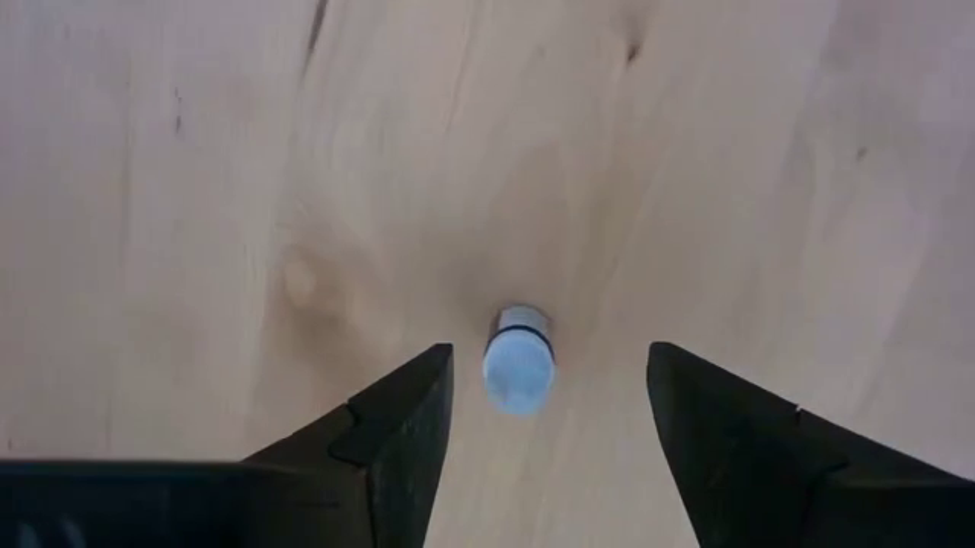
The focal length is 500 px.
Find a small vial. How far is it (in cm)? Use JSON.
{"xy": [518, 361], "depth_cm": 11.8}
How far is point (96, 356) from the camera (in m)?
0.160
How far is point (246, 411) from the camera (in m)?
0.162
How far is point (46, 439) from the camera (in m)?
0.167
